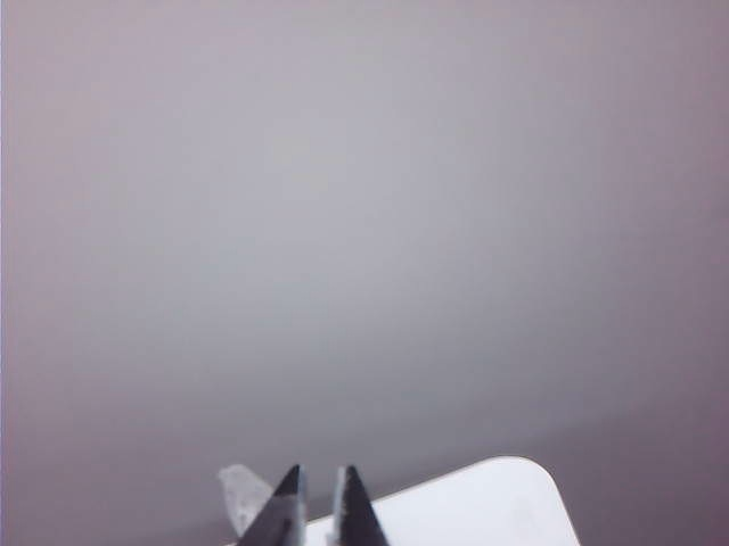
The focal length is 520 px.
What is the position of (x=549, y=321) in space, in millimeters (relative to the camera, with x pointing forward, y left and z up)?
(809, -278, -78)

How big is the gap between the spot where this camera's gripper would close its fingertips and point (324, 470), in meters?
0.901

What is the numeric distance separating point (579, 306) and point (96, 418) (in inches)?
33.06

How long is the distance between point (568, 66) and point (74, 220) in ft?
2.437

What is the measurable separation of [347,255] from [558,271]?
318 mm

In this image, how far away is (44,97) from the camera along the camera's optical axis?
73.0 centimetres

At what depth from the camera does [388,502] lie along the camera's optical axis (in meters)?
0.521

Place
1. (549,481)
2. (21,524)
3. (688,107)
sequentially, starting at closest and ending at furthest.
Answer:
1. (549,481)
2. (688,107)
3. (21,524)

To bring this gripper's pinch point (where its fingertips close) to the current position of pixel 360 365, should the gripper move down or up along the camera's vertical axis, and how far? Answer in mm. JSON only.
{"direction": "down", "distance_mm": 119}

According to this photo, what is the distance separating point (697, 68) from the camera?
673mm

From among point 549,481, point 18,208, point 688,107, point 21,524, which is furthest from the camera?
point 21,524

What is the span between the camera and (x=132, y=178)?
763 millimetres

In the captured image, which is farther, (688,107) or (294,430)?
(294,430)

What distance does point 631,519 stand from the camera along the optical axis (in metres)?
0.944

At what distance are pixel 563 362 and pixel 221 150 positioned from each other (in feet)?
2.028

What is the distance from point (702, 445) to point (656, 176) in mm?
483

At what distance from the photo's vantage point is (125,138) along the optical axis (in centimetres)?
74.3

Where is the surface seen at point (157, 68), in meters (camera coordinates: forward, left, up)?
(0.708, 0.290, 0.276)

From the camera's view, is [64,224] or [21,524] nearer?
[64,224]

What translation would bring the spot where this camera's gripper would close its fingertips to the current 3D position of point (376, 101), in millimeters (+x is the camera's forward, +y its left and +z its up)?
(611, -16, 269)

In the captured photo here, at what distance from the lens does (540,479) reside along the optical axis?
1.552 feet

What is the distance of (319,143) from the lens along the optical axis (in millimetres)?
731

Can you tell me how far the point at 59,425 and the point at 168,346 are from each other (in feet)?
0.911

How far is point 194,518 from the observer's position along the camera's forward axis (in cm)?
99.3

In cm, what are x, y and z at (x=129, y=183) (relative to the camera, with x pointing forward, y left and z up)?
(76.6, 35.6, 12.9)

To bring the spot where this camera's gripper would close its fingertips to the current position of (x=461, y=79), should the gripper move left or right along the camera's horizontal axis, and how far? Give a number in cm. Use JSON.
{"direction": "right", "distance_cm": 13.0}

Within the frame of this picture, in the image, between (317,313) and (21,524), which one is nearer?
(317,313)
